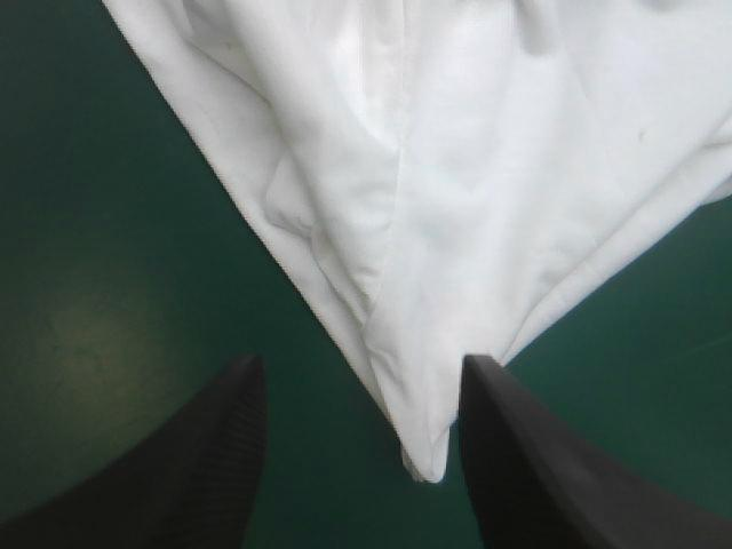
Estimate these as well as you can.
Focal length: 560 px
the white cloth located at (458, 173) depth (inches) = 9.8
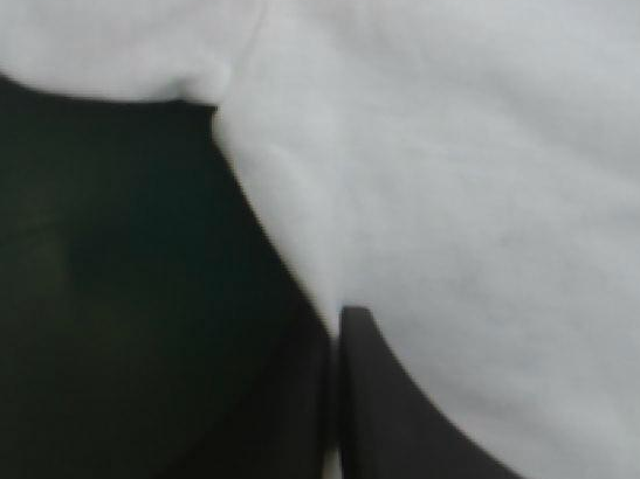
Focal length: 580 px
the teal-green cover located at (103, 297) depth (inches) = 4.7
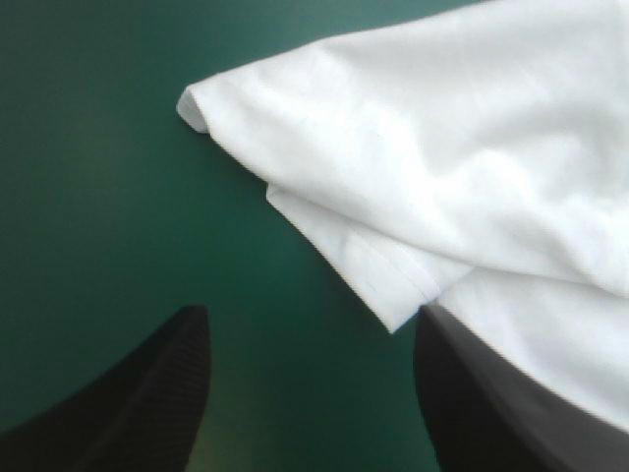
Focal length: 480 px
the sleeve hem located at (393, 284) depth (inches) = 6.6
